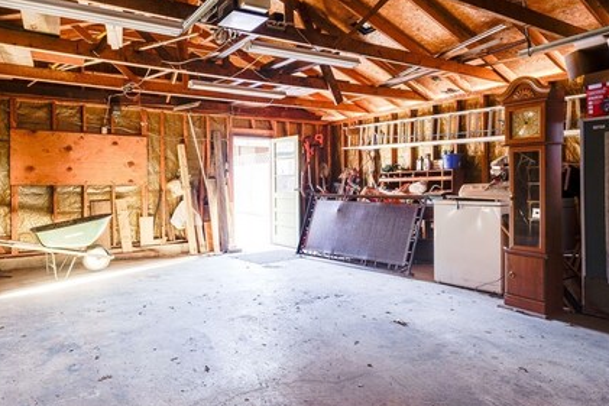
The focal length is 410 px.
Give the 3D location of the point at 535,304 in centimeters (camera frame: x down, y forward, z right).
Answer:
(99, 439, 223)

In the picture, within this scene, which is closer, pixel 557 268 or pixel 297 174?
pixel 557 268

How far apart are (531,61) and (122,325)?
6.52 m

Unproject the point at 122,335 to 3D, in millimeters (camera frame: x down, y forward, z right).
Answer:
(1145, 3350, -1576)

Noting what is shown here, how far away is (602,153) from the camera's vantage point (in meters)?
4.45

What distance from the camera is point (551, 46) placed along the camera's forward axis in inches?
185

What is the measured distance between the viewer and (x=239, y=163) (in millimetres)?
14594

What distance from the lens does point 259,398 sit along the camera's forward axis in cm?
246

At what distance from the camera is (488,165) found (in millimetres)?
7151

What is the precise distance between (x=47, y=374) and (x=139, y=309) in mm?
1490

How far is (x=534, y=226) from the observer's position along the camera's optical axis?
179 inches

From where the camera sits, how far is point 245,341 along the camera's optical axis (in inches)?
132

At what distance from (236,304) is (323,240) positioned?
3.09m

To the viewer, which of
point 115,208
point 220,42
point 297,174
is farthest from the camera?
point 297,174

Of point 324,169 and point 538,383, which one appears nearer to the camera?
point 538,383

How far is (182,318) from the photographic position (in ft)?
12.7

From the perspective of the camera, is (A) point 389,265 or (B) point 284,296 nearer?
(B) point 284,296

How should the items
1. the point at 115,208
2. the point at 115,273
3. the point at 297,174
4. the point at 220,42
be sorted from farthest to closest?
the point at 297,174 → the point at 115,208 → the point at 115,273 → the point at 220,42

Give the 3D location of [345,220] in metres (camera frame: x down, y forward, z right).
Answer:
(0.29, 7.16, 0.65)

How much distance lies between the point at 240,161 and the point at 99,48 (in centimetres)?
1019

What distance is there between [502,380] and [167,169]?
20.9 feet

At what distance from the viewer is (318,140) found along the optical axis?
364 inches

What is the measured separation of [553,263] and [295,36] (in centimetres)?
344
